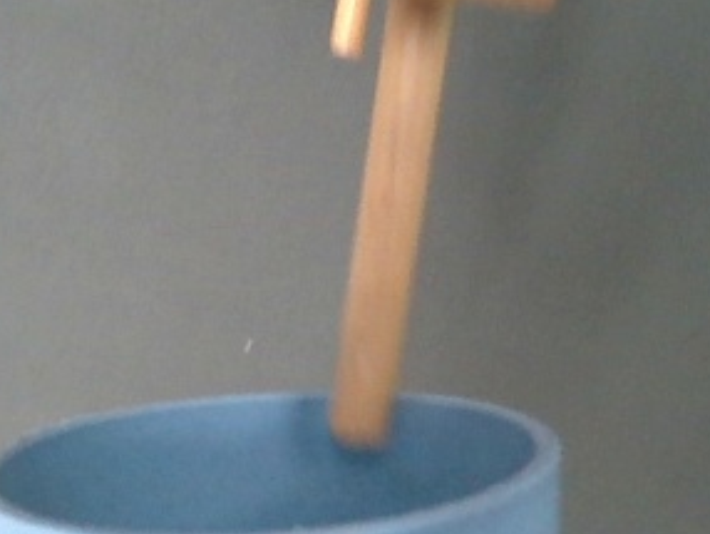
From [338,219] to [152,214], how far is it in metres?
0.102

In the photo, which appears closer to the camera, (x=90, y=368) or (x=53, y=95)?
(x=53, y=95)

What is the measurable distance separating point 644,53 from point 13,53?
30.9cm

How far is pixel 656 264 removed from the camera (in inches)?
21.42

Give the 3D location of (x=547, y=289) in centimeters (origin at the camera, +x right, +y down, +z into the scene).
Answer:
(11.0, 1.3, 55.4)

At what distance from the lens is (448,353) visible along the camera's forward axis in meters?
0.579

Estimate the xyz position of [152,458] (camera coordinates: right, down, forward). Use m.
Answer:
(-0.035, 0.033, 0.165)

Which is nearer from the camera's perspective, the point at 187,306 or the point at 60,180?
the point at 60,180

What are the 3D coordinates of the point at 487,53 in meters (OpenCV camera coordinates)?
(0.064, -0.104, 0.476)

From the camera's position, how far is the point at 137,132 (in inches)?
19.63

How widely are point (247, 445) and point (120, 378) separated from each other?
0.437 meters

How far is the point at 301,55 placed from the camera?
0.476 metres

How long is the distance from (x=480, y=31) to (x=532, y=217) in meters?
0.110

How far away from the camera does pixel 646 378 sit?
59.0 centimetres

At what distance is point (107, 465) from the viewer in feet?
0.517

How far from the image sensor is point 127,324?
56.6cm

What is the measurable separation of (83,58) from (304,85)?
0.110m

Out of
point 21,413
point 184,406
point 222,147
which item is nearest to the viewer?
point 184,406

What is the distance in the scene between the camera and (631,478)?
0.638 m

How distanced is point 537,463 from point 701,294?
47.6 cm

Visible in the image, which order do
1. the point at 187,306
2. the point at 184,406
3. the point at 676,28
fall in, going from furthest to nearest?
1. the point at 187,306
2. the point at 676,28
3. the point at 184,406

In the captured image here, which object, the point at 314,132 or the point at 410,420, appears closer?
the point at 410,420

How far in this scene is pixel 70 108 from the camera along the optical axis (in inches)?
19.31
